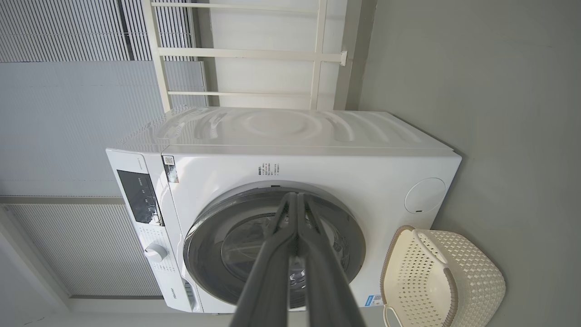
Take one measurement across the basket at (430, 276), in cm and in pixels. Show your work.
Real span: about 28.4 cm
Endpoints: (381, 276), (502, 276)
Span in the image = 502 - 381 = 121 px
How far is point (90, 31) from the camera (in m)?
1.000
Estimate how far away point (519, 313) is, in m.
0.365
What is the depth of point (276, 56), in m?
1.029
